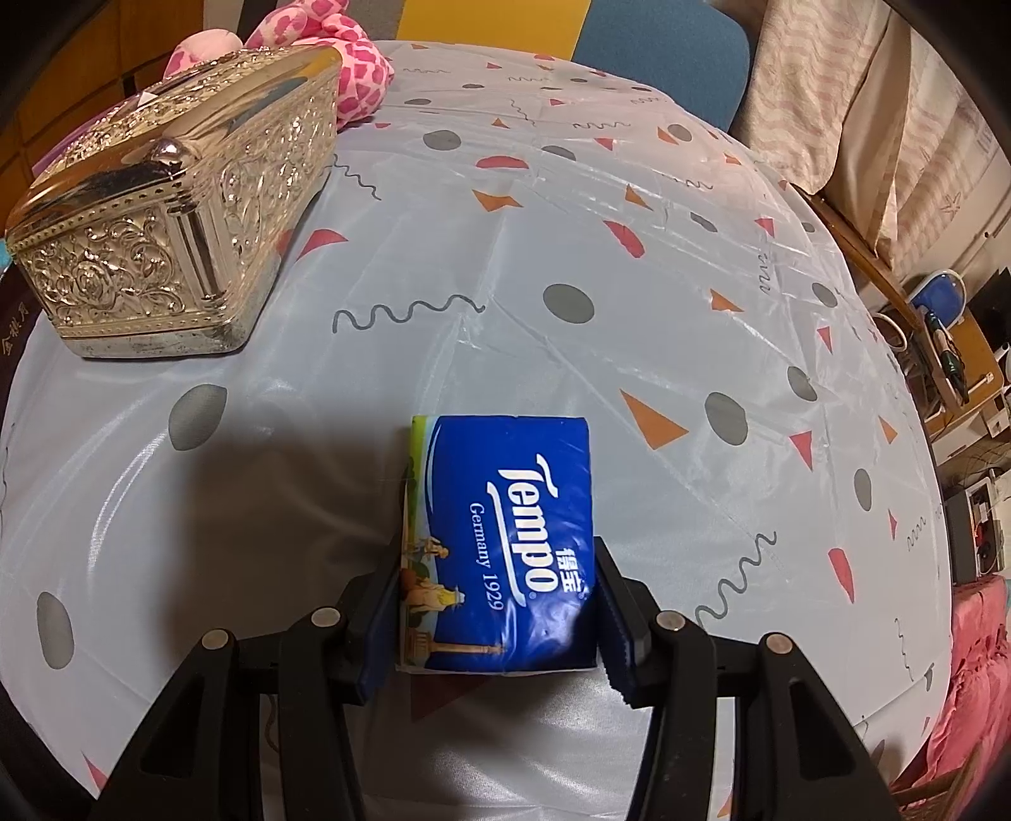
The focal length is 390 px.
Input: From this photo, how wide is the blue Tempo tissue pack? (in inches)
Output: 2.0
